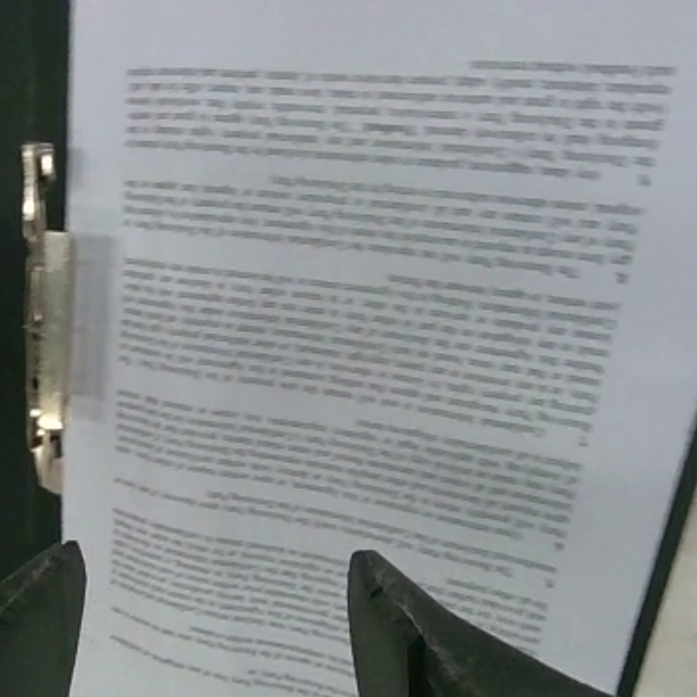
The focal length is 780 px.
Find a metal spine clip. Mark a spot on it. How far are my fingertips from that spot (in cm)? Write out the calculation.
Where the fingertips would meet: at (212, 568), depth ≈ 14.9 cm
Metal spine clip: at (48, 251), depth ≈ 27.7 cm
Forward = object depth − fingertip depth = 27.7 − 14.9 = 12.8 cm
Right of the fingertips ≈ -6.3 cm
Down from the fingertips ≈ -9.6 cm
Total distance = √(forward² + right² + down²) = √(12.8² + (-6.3)² + (-9.6)²) = 17.2 cm
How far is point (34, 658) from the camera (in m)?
0.116
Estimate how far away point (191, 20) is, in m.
0.244
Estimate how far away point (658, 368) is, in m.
0.218
